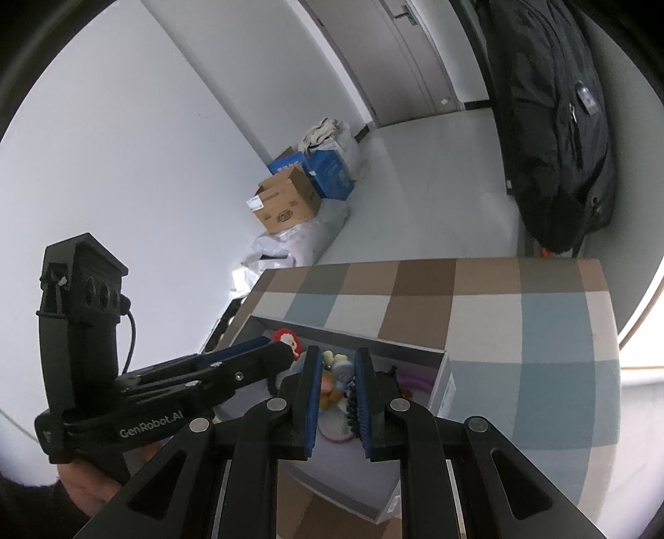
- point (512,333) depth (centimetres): 16.4
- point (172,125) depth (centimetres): 77.5
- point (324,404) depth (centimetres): 18.7
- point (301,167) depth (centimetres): 111.1
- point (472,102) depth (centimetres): 152.2
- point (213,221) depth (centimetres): 102.4
